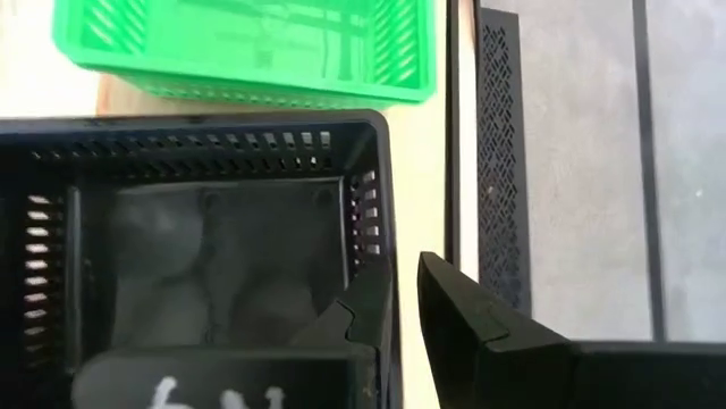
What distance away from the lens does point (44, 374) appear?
15.2 centimetres

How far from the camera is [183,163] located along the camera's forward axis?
16.3 cm

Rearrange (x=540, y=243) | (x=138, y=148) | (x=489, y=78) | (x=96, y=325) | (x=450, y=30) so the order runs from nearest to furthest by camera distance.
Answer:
(x=138, y=148) < (x=96, y=325) < (x=450, y=30) < (x=489, y=78) < (x=540, y=243)

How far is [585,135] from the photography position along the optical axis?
1.47 m

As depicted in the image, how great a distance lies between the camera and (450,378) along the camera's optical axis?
0.08 m

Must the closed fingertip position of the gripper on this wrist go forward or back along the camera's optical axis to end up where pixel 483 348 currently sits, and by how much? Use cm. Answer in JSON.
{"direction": "back", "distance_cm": 5.0}

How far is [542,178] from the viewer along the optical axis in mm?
1384

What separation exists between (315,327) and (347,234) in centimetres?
13.3

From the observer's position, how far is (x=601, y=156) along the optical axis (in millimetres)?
1485

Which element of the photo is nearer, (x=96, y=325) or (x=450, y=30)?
(x=96, y=325)

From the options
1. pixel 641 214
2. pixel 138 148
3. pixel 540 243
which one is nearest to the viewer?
pixel 138 148

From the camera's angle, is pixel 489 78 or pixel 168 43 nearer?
pixel 168 43

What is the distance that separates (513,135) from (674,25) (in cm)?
177.1

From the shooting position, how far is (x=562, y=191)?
1406mm

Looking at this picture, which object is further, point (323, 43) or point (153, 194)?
point (323, 43)

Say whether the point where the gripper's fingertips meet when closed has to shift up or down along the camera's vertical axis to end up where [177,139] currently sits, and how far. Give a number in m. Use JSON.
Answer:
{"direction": "up", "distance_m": 0.045}

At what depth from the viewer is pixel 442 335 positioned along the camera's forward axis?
80 mm

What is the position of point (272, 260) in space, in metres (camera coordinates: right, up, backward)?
(-0.049, -0.028, -0.188)

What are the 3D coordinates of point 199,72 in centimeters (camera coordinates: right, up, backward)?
(-6.6, 5.2, -14.2)

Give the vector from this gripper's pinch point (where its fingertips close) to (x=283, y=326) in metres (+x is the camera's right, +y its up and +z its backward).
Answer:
(-0.055, -0.044, -0.079)

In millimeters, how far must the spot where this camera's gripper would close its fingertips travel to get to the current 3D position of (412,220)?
126

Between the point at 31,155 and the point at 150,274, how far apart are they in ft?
0.22

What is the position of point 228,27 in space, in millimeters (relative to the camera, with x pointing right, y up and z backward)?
(-84, 107, -218)

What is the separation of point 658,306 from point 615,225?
39.1cm

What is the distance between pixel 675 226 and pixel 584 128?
2.030 ft

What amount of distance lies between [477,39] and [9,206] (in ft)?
1.01

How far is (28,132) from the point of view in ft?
0.41
